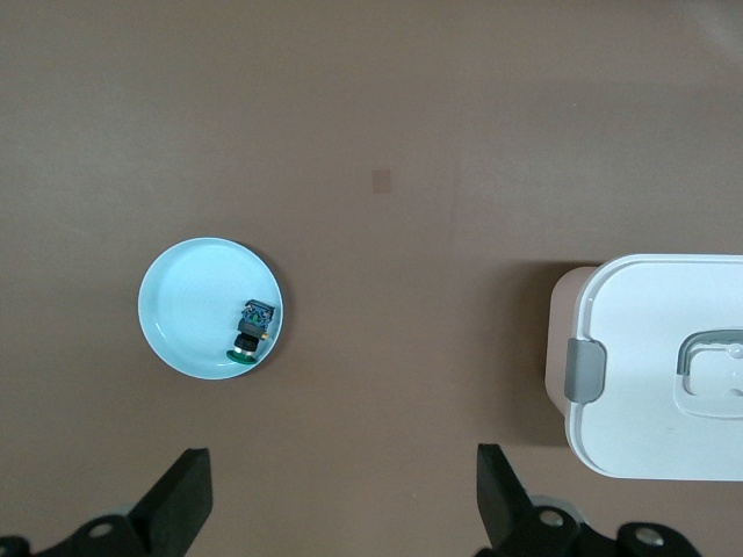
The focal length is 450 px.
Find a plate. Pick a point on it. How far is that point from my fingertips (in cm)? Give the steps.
Where the fingertips would meet: at (347, 453), depth ~ 16.4 cm
Plate: at (186, 296), depth ~ 58.4 cm
Ahead = object depth - fingertip depth = 58.4 - 16.4 = 42.0 cm
Right of the fingertips ~ -23.6 cm
Down from the fingertips ~ -4.5 cm
Total distance = sqrt(ahead**2 + right**2 + down**2) = sqrt(42.0**2 + (-23.6)**2 + (-4.5)**2) = 48.4 cm
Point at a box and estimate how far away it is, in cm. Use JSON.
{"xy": [662, 383], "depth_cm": 45.6}
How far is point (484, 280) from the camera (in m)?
0.593
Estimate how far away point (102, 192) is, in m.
0.574
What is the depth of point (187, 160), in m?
0.571
